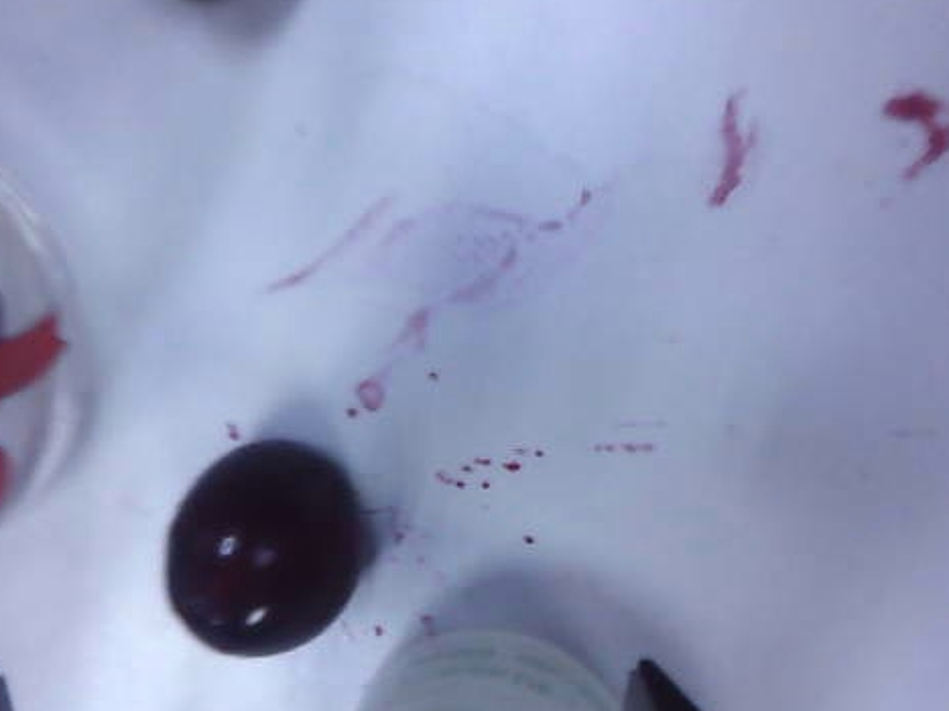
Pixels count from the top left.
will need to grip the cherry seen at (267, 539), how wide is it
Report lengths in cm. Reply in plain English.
The span of the cherry seen at (267, 539) from edge to edge is 2.7 centimetres.
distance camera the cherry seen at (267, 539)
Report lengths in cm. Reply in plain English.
The picture puts the cherry seen at (267, 539) at a depth of 12.4 centimetres.
